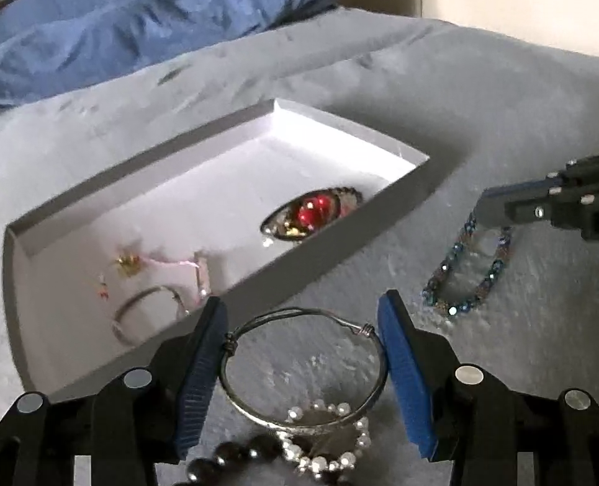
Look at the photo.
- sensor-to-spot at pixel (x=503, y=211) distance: 187 mm
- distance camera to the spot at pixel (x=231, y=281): 237 mm
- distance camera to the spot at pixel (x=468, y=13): 1174 mm
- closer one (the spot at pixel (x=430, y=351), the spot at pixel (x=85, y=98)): the spot at pixel (x=430, y=351)
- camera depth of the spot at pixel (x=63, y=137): 483 mm
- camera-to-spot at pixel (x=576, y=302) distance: 184 mm
